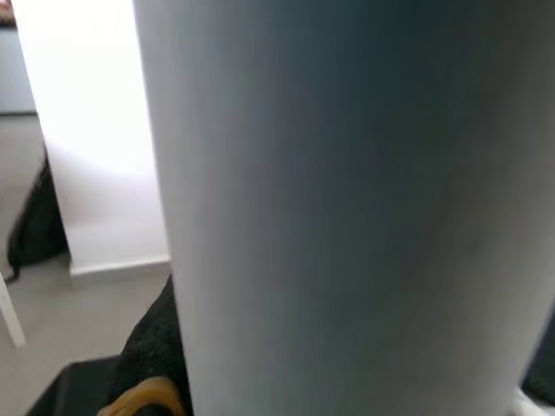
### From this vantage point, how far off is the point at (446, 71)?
Around 3.7 cm.

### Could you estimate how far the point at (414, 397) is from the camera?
Around 5.3 cm.

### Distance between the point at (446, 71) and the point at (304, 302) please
Around 2.9 cm.

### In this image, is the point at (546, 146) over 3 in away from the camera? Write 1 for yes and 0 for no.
0

